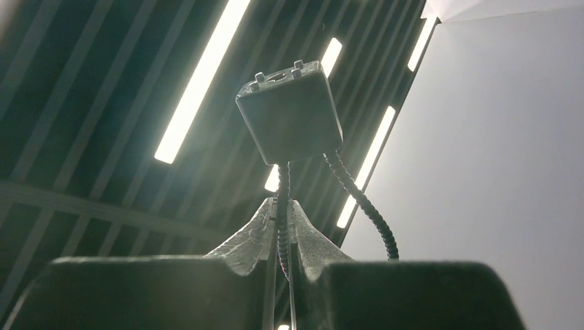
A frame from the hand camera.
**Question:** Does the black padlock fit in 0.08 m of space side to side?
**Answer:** yes

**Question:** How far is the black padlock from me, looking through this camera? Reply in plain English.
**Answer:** Looks like 0.111 m.

